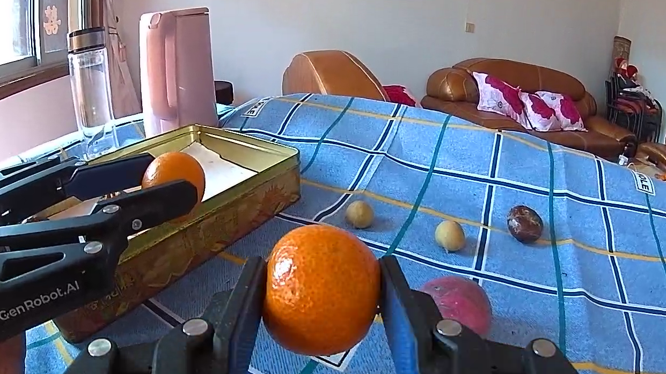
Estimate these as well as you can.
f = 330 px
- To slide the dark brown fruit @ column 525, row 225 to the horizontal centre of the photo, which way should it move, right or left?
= left
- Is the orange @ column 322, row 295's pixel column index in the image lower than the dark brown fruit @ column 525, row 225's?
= yes
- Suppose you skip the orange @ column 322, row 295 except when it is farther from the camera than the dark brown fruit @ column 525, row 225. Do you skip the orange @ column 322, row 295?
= yes
